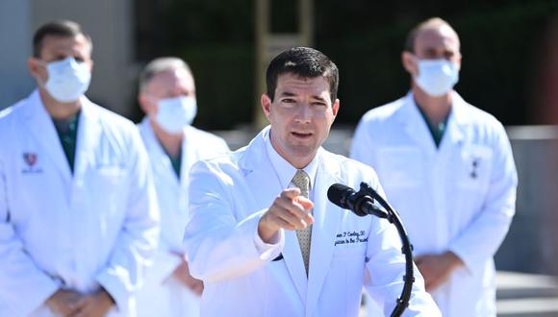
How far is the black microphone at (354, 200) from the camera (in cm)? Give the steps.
Edge pixels: (328, 189), (388, 216)
Physical size parallel to the image plane ≈ 21.3 cm
Apparent size = √((388 - 328)² + (216 - 189)²) = 66 px
Focal length ≈ 2120 px
Distance = focal length · physical size / apparent size = 2120 · 21.3 / 66 = 684.2 cm
